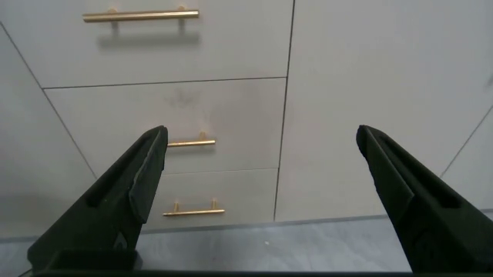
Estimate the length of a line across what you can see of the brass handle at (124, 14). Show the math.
Physical span ~ 14.2 cm
Edge pixels: (82, 16), (199, 12)
Span in the image = sqrt((199 - 82)**2 + (16 - 12)**2) = 117 px
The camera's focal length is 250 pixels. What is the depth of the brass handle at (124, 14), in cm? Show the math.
Distance from the camera = focal length * physical span / span in the image = 250 * 14.2 / 117 = 30.3 cm
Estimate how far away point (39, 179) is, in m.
0.518
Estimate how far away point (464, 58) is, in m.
0.414
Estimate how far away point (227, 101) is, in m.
0.427
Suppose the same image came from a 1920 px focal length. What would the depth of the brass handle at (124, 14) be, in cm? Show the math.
Distance from the camera = focal length * physical span / span in the image = 1920 * 14.2 / 117 = 233.0 cm
